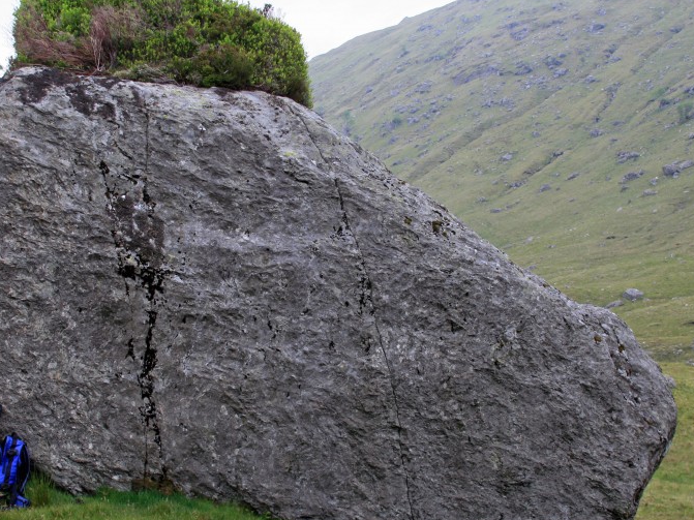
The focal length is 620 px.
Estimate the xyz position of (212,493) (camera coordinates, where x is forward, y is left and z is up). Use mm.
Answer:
(12729, 2833, -4911)

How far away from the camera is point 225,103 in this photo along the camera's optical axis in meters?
14.4

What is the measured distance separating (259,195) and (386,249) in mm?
3173

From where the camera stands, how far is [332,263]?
13921 millimetres

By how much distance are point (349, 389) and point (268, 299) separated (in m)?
2.64

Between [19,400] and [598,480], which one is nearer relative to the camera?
[19,400]

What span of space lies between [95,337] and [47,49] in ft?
24.5

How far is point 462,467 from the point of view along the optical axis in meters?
13.9

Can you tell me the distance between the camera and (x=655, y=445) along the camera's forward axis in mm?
14988

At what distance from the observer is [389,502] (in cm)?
1344

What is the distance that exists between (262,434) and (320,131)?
7.26 metres

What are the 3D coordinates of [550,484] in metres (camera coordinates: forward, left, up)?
(14.22, -4.60, -5.09)

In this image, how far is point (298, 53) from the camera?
55.5 feet

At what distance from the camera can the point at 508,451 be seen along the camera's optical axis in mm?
14051

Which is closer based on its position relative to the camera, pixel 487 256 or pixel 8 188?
pixel 8 188

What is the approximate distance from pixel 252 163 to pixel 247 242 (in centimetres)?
185

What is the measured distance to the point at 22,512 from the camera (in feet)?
36.0

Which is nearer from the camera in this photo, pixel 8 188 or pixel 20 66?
pixel 8 188

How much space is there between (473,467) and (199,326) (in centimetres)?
685

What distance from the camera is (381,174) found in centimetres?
1556

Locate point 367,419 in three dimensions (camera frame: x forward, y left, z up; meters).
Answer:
(13.48, -0.44, -3.48)
